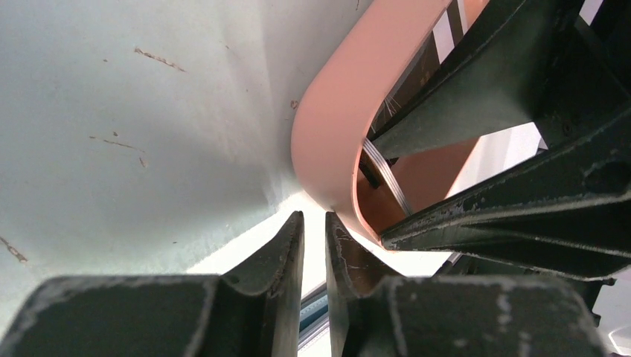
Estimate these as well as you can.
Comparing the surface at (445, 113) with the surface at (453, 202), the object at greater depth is the surface at (445, 113).
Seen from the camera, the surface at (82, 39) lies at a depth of 83 millimeters.
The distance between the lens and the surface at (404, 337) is 31 millimeters.
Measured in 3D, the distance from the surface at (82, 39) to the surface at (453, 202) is 120 millimeters.
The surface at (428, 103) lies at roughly 134 millimeters from the camera.
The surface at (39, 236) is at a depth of 91 millimeters.
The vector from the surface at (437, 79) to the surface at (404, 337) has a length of 120 millimeters.
